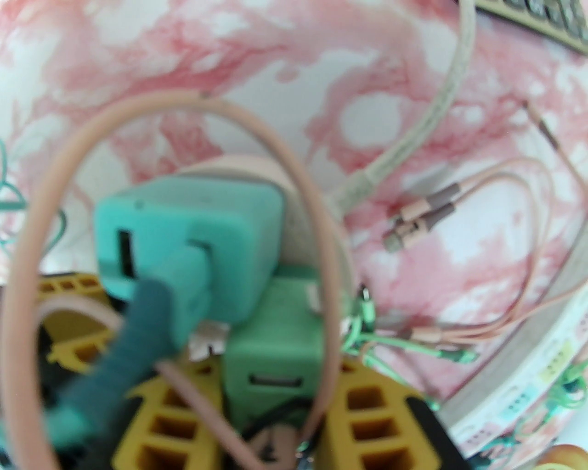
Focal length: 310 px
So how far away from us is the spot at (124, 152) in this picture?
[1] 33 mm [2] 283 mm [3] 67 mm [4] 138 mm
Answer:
4
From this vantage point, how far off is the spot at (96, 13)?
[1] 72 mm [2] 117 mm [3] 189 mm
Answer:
2
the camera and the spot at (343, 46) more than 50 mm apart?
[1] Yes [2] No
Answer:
1
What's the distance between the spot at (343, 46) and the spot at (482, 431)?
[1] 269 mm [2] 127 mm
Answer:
1
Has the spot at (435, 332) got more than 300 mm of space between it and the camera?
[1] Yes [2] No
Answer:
2
